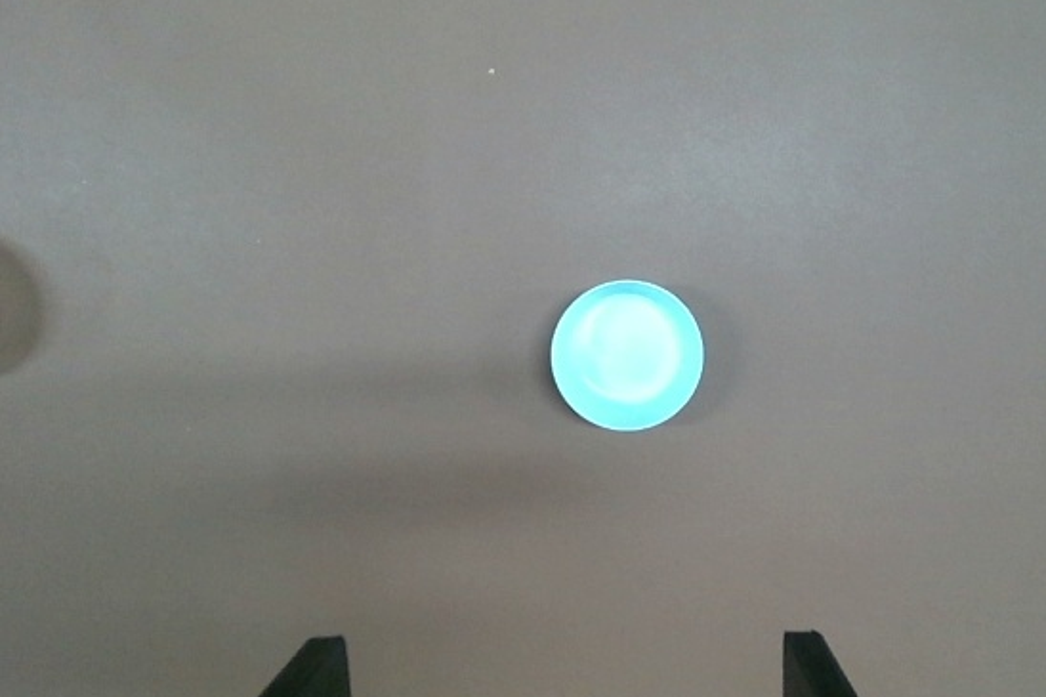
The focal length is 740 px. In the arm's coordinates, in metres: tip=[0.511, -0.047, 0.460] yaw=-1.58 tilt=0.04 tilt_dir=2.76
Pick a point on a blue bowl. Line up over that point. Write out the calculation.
Blue bowl: at (625, 344)
Spot straight below the gripper: (604, 366)
Gap right in the picture: about 0.017 m
Gap up in the picture: about 0.018 m
Picture right, in the arm's axes = (cos(yaw), sin(yaw)) = (cos(-1.58), sin(-1.58)) = (-0.009, -1.000)
Picture up, in the arm's axes = (-sin(yaw), cos(yaw)) = (1.000, -0.009)
Move = gap right * picture right + gap up * picture up = 0.017 * (-0.009, -1.000) + 0.018 * (1.000, -0.009) = (0.018, -0.017) m
New position = tip + move = (0.511, -0.047) + (0.018, -0.017) = (0.529, -0.064) m
Length of the move = sqrt(0.018^2 + (-0.017)^2) = 0.025 m
Already lined up (within 0.02 m)? 0.025 >= 0.02, so no
